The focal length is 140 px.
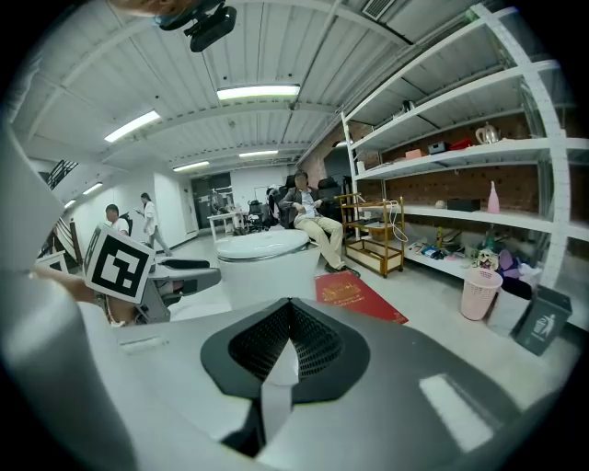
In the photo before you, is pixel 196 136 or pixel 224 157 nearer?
pixel 196 136

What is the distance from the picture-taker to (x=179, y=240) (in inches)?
149.96

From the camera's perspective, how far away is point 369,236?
68.50 inches

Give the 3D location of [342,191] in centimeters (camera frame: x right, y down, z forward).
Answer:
(84.2, -72.5, 228.8)

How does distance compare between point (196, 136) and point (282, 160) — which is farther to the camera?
point (282, 160)

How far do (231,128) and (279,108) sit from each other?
1.31 meters

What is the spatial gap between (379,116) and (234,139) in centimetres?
342.5

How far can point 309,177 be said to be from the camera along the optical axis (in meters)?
4.54

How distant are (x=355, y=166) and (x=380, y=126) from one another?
75.0 centimetres

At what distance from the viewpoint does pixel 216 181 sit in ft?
15.13

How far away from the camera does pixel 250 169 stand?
460.7 cm

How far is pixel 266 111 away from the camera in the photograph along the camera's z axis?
81.21 inches

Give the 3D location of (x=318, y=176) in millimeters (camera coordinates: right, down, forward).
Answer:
(725, -1686, 3883)

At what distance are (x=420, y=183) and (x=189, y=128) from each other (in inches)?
164.31

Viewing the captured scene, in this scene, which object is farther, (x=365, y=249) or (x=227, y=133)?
(x=227, y=133)

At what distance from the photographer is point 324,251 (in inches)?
51.72

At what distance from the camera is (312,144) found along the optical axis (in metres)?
3.56
